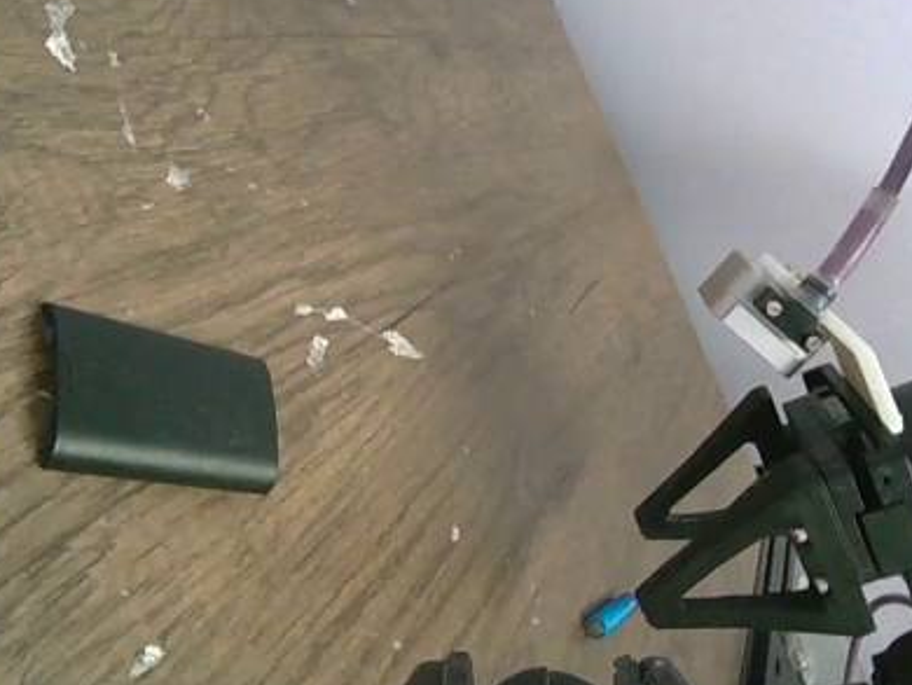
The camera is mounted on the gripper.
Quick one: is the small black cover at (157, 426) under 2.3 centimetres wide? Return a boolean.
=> False
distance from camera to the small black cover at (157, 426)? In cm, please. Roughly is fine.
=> Approx. 22 centimetres
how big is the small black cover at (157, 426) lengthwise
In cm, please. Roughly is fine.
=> Approx. 6 centimetres
